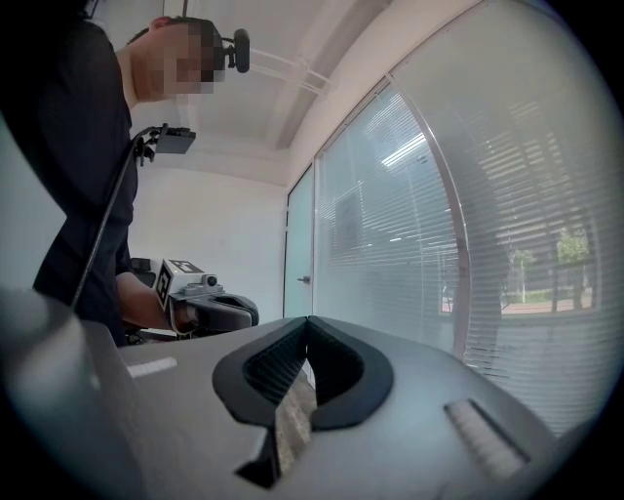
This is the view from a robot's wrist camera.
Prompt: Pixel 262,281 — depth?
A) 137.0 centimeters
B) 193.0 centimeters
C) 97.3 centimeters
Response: B)

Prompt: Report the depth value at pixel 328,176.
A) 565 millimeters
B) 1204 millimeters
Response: B)

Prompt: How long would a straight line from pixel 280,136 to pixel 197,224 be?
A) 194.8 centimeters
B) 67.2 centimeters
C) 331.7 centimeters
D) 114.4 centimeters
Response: A)

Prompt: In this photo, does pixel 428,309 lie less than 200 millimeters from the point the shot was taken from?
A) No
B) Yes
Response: A)

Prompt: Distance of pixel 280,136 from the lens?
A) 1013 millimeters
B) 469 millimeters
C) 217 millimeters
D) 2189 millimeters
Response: D)

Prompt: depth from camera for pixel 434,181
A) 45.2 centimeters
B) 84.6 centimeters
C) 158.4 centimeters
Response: A)

